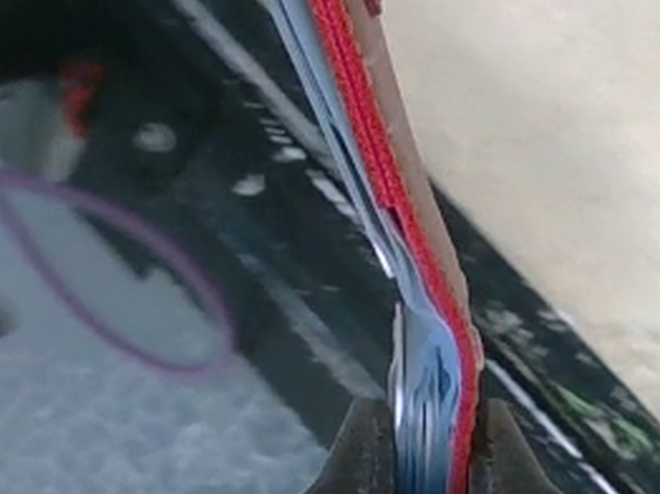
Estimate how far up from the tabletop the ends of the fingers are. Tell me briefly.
I'd estimate 0.24 meters.
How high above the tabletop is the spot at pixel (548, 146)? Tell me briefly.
Its height is 0.00 meters.
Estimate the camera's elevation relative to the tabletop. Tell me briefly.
It's 0.35 meters up.
